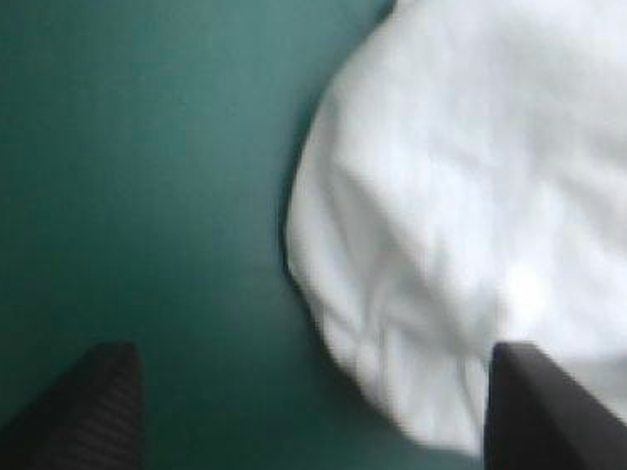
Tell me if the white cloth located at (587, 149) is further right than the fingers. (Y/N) Y
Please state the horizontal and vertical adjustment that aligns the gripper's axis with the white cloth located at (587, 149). Move 52 mm to the right and 21 mm up.
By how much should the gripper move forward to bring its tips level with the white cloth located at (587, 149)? Still 52 mm.
